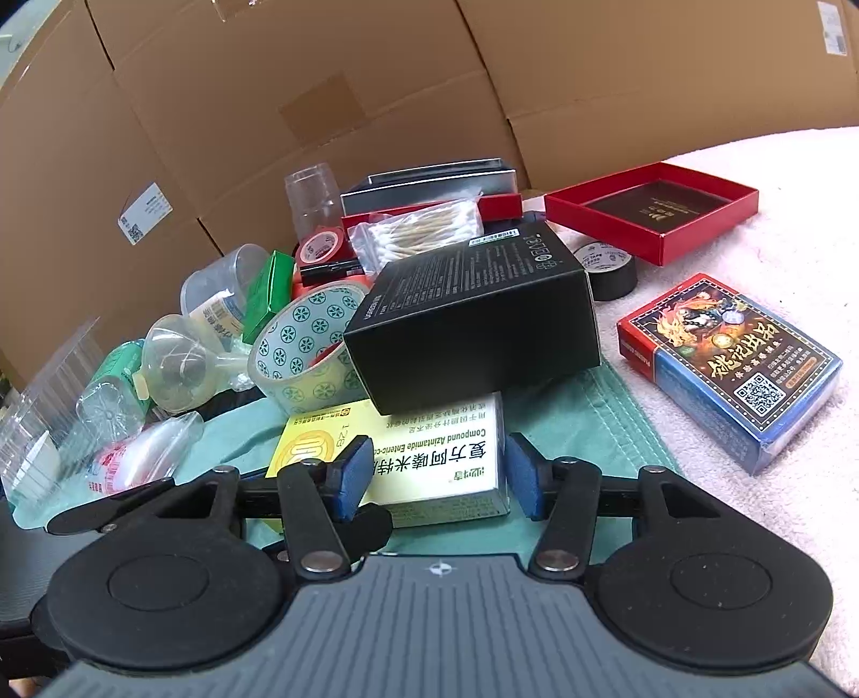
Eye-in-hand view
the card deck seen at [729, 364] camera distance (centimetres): 12.2
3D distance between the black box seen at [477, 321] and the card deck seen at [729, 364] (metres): 0.099
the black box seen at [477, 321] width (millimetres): 97
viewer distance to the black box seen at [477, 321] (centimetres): 15.0
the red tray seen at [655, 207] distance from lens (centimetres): 24.2
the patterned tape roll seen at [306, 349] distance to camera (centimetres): 27.3
